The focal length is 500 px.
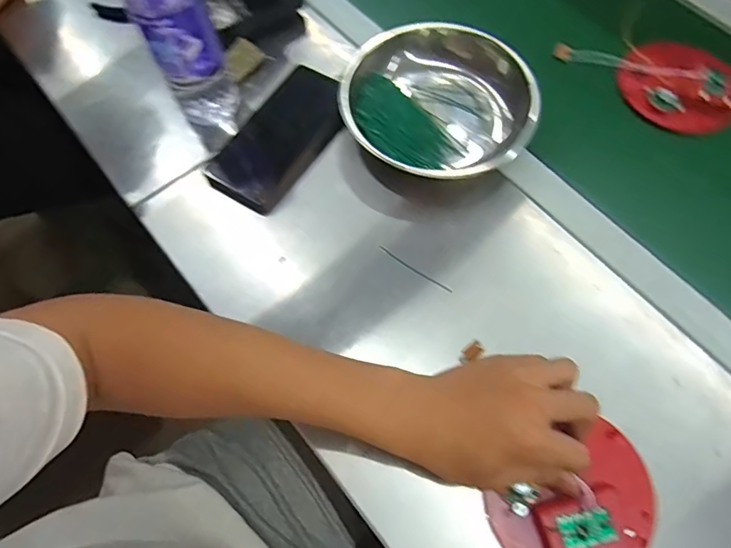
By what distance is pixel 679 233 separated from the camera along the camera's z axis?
29.46 inches

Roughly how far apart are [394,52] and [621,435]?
410mm

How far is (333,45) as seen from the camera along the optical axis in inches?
22.70

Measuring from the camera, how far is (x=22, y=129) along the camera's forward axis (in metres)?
0.71

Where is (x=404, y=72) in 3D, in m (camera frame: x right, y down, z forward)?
(0.041, -0.210, 0.518)

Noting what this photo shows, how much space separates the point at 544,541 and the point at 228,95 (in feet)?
1.59

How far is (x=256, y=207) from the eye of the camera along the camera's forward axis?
479 mm

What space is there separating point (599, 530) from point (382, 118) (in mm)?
397

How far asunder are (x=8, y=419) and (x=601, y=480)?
376 mm

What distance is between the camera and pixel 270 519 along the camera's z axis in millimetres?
475

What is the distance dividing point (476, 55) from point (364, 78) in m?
0.11

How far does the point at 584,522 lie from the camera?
1.107ft

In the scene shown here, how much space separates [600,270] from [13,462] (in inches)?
17.07

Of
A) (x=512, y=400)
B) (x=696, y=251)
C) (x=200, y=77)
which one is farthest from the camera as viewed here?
(x=696, y=251)

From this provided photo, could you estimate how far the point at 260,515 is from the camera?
47.3cm

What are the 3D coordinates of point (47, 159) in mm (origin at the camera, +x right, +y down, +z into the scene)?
(-491, -177, 773)

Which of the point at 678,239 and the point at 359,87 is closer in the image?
the point at 359,87

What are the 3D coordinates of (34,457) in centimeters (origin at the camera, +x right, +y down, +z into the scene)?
(-16.6, 9.2, 24.9)

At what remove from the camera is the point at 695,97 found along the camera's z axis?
508mm

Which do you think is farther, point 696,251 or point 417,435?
point 696,251

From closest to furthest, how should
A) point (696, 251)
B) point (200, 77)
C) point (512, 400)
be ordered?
point (512, 400) < point (200, 77) < point (696, 251)

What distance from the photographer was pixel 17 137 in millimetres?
713

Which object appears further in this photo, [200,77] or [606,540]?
[200,77]
